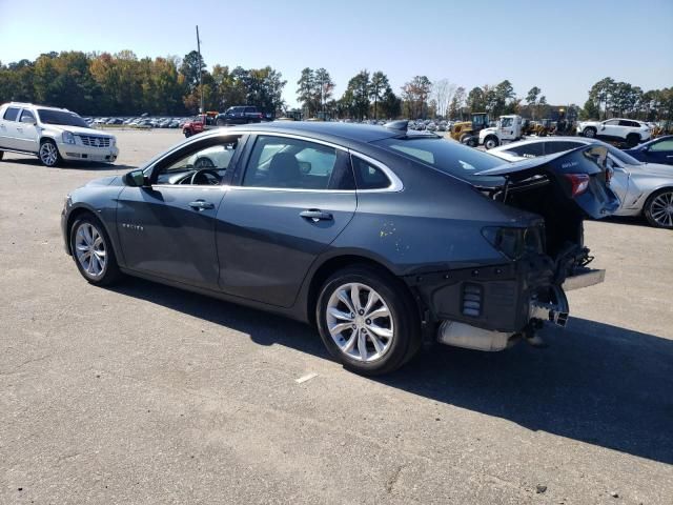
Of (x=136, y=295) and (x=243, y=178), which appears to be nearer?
(x=243, y=178)

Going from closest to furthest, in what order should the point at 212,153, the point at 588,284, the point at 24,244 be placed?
the point at 588,284 < the point at 212,153 < the point at 24,244

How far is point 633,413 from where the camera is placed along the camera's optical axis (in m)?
3.38

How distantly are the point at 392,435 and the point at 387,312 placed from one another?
80 cm

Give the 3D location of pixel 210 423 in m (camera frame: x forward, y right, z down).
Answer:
(3.16, -0.73, 0.99)

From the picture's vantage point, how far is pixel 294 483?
2.67 metres

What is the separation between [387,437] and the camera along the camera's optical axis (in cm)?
307

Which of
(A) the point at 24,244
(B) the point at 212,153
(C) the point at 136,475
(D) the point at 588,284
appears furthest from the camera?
(A) the point at 24,244

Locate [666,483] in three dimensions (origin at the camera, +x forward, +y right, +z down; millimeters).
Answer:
(2701, 1625, 1138)

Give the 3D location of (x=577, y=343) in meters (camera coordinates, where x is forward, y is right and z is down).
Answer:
(4.47, 1.97, 0.74)

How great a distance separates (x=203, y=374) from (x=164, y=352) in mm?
492

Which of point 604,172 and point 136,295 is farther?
point 136,295

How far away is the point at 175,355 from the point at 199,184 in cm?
150

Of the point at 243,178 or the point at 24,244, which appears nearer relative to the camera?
the point at 243,178

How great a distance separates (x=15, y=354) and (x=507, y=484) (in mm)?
3474

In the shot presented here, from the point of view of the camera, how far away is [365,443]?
301 cm

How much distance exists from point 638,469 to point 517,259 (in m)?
1.25

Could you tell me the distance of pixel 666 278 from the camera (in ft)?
21.4

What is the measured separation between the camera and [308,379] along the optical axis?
3734 millimetres

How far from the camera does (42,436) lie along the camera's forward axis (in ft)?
9.82

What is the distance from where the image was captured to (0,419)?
3158mm

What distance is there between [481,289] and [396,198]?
2.63ft

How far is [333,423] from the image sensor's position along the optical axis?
320 centimetres
